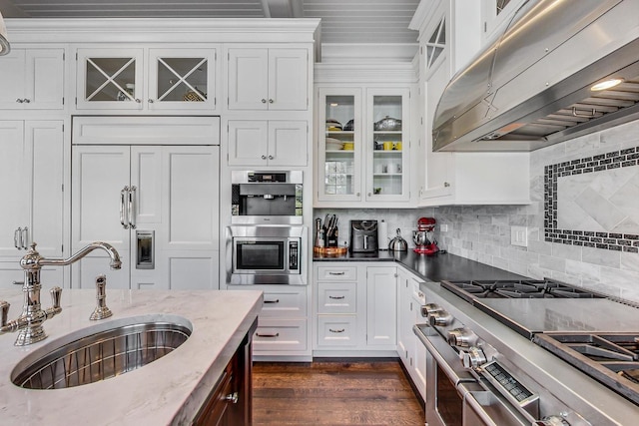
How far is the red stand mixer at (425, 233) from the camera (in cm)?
291.4
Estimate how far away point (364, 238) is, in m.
3.039
